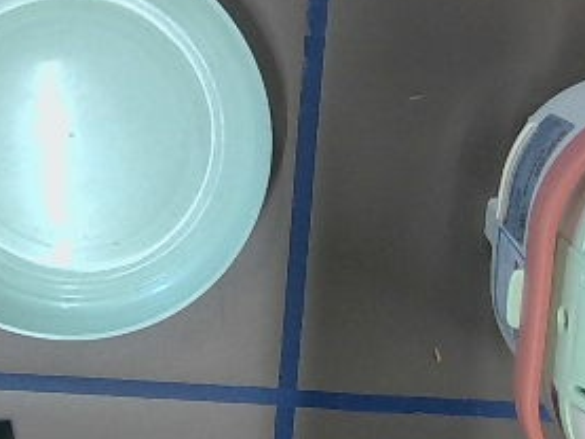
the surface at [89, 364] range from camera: 50.6 centimetres.
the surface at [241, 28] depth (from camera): 47.6 centimetres.
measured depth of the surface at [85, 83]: 47.5 centimetres.
